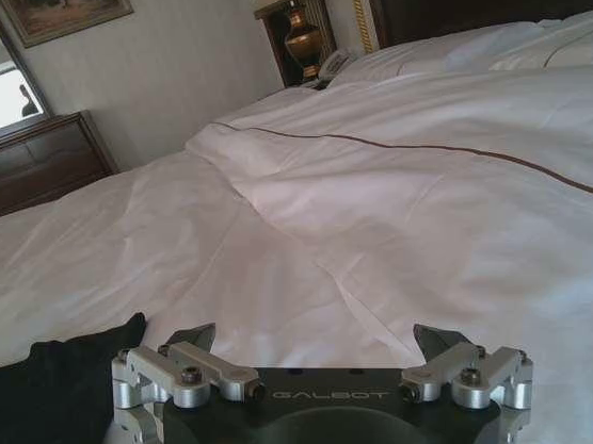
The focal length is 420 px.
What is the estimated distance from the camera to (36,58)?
3.020m

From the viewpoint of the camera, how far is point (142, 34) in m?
3.217

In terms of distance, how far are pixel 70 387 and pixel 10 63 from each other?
10.990ft

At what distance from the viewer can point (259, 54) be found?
3.555 meters

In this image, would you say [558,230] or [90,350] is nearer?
[558,230]

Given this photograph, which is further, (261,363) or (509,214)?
(261,363)

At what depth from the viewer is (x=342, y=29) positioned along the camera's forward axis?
2.380m

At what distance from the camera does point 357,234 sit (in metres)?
0.412

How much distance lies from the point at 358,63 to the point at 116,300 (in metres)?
1.404

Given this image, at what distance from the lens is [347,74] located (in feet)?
5.404

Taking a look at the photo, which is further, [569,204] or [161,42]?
[161,42]

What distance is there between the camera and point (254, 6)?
2290mm

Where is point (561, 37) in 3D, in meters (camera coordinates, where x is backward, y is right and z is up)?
(-0.909, 0.572, 0.398)

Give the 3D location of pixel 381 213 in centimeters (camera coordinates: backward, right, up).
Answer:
(-41.8, 8.5, 0.8)

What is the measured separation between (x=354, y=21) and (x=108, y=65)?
1988 mm

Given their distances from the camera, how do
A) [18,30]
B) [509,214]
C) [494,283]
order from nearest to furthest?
[494,283] < [509,214] < [18,30]

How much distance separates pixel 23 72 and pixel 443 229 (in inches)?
138.60

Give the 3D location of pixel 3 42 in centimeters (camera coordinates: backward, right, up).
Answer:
(-289.5, -201.3, 124.0)

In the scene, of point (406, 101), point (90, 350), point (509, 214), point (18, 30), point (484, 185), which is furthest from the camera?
point (18, 30)

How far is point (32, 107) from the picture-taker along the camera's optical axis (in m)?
3.076

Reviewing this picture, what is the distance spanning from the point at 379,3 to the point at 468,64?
3.006ft

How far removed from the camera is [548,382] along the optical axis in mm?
208

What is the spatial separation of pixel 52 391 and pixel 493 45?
1332mm
